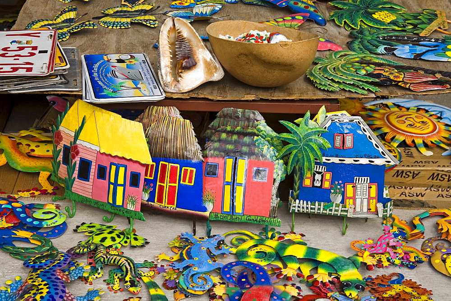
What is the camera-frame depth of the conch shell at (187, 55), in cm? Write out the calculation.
Edge pixels: (178, 17), (178, 92)
Physical size across the view ≈ 33.8 cm
Size in the image = 92 − 17 = 75 px
Focal length ≈ 530 px
Depth = focal length × physical size / size in the image = 530 × 33.8 / 75 = 238.9 cm
